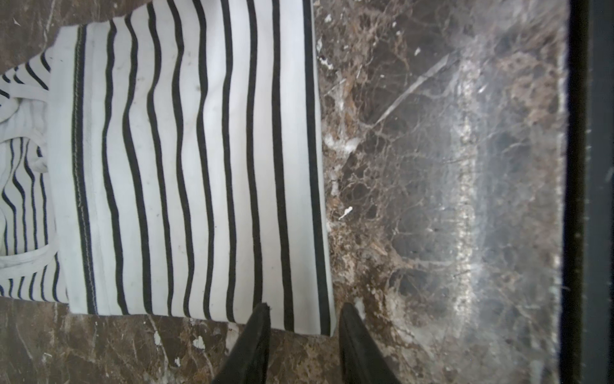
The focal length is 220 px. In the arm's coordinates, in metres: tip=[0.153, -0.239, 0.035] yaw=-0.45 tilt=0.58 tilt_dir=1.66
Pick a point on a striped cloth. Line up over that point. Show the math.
Striped cloth: at (184, 143)
Going straight down, the gripper lands at: (321, 287)
Error right in the picture ~ -0.090 m
Error up in the picture ~ 0.082 m
Picture right, in the arm's axes = (cos(yaw), sin(yaw)) = (cos(-0.45), sin(-0.45)) = (0.900, -0.435)
Picture up, in the arm's axes = (-sin(yaw), cos(yaw)) = (0.435, 0.900)
Move = error right * picture right + error up * picture up = -0.090 * (0.900, -0.435) + 0.082 * (0.435, 0.900) = (-0.045, 0.113) m
Goal = tip + move = (0.153, -0.239) + (-0.045, 0.113) = (0.108, -0.126) m
Length of the move = sqrt((-0.045)**2 + 0.113**2) = 0.122 m
Lined up before the move (within 0.02 m)? 0.122 >= 0.02, so no
